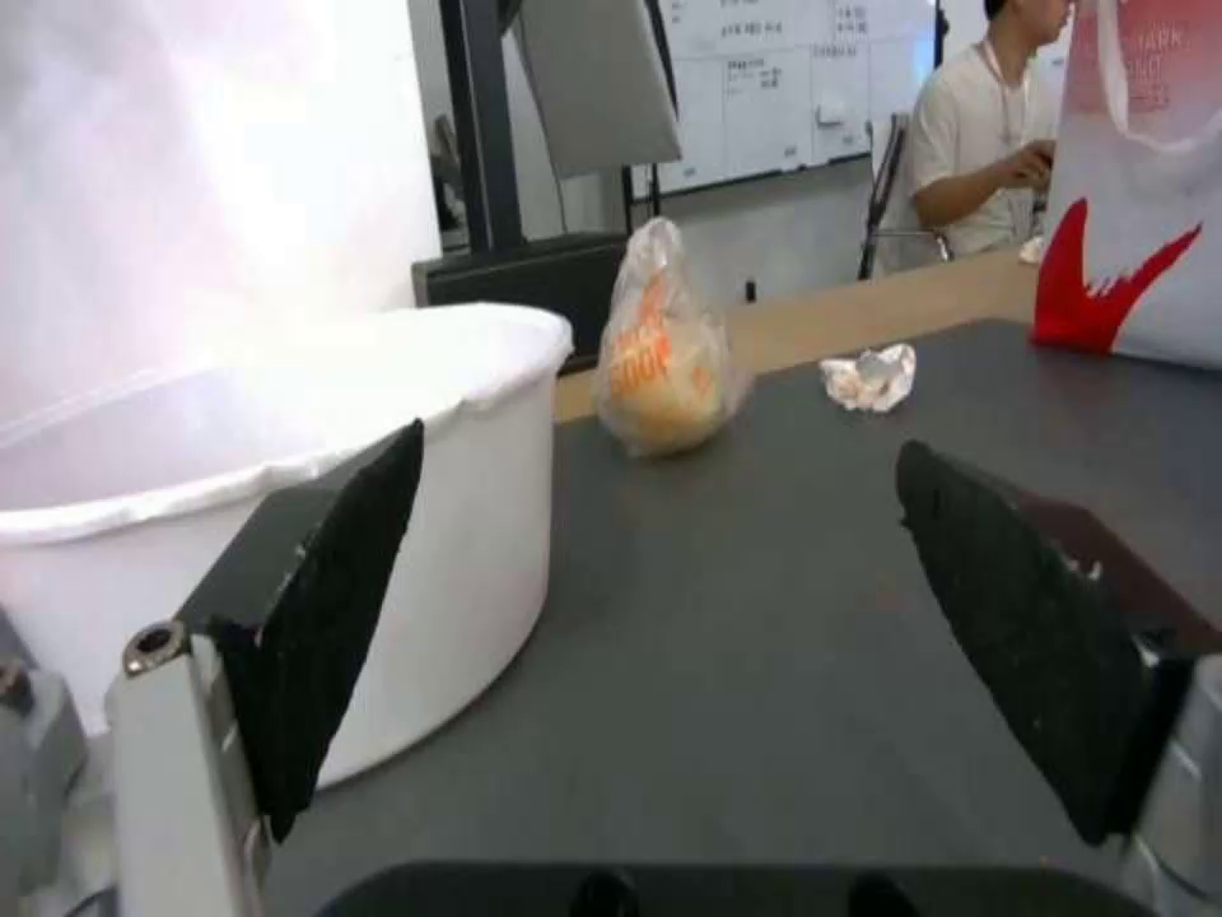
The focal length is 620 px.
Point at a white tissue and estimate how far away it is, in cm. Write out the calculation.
Pixel: (876, 380)
Edges: (828, 391), (914, 374)
Size in the image = √((914 − 828)² + (391 − 374)²) = 88 px
Actual size ≈ 5.7 cm
Distance from the camera = focal length × actual size / size in the image = 620 × 5.7 / 88 = 40.2 cm
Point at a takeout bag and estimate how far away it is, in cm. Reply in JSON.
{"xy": [668, 383], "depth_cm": 35.9}
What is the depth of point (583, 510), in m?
0.351
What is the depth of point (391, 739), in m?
0.203
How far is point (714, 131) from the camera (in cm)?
281.8
